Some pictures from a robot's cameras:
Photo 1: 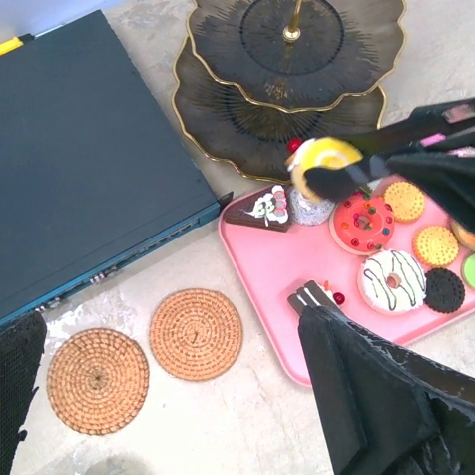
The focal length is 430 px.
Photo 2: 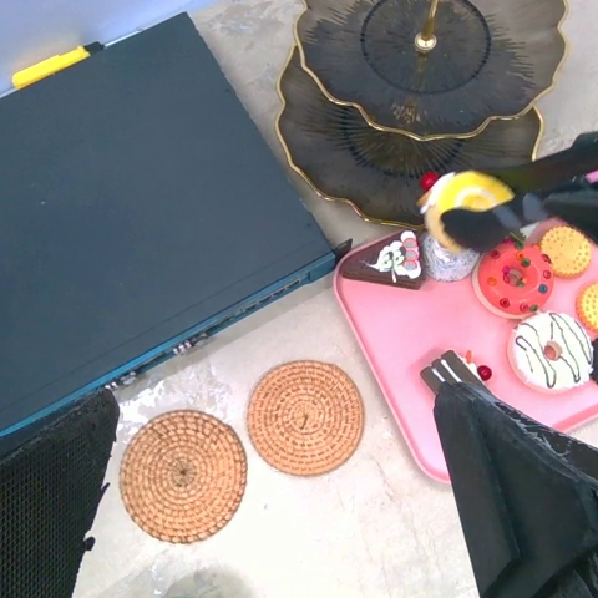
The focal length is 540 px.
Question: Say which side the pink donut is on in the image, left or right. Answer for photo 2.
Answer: Right

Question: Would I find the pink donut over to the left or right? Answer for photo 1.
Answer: Right

